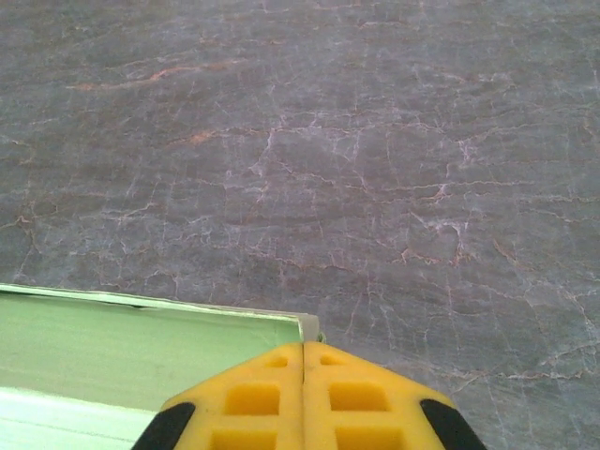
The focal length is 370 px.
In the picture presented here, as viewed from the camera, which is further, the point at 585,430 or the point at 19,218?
the point at 19,218

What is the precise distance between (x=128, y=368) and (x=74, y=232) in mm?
202

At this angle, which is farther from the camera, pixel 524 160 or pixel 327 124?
pixel 327 124

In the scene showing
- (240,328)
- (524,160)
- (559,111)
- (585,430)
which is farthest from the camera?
(559,111)

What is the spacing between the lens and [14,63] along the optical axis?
16.42 inches

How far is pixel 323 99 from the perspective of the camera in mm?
313

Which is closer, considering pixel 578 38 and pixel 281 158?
pixel 281 158

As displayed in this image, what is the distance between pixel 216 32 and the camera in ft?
1.303

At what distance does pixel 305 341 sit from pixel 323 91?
26.9cm

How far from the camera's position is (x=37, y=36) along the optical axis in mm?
447

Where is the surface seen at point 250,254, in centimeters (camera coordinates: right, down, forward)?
(-3.5, 2.1, 23.9)

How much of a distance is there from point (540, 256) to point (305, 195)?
0.495 feet

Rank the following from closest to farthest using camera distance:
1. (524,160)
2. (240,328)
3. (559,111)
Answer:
(240,328)
(524,160)
(559,111)

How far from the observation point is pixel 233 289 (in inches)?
8.93

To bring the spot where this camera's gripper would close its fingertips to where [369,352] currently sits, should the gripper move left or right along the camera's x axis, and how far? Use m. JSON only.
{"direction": "right", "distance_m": 0.035}

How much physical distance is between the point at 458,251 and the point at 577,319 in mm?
67

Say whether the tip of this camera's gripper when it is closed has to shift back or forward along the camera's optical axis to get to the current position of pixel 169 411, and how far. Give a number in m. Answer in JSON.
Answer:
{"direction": "back", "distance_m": 0.032}

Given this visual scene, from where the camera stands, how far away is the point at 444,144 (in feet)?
0.882

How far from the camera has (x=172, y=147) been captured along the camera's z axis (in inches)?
12.00

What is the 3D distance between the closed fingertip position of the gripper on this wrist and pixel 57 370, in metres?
0.079

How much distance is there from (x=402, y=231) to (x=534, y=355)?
9.6cm

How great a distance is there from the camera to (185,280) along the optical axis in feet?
0.770

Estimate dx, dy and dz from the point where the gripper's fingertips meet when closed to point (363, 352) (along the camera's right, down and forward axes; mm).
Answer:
(32, 35, 103)

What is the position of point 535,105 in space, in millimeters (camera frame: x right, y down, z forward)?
(178, -90, 279)

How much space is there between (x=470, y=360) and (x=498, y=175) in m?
0.128

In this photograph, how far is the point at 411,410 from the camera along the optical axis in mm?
61

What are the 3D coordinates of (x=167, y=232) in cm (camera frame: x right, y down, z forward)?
(-9.6, 0.7, 25.7)
